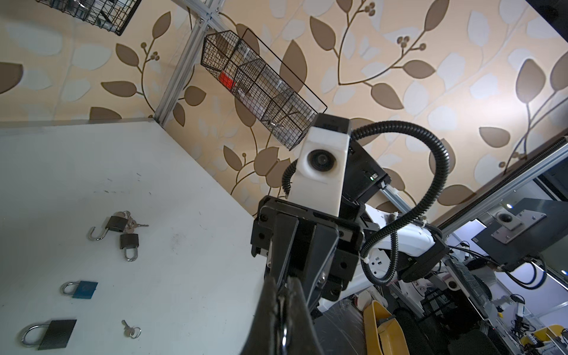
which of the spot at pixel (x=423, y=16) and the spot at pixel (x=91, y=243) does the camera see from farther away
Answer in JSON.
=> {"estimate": "spot at pixel (x=423, y=16)"}
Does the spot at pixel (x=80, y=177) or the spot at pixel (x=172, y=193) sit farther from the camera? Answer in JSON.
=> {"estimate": "spot at pixel (x=172, y=193)"}
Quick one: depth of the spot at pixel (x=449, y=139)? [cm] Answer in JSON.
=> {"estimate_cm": 59.8}
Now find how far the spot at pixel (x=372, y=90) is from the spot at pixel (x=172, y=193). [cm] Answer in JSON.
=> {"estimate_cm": 68.1}
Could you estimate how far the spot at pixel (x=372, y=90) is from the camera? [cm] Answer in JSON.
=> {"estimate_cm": 61.7}
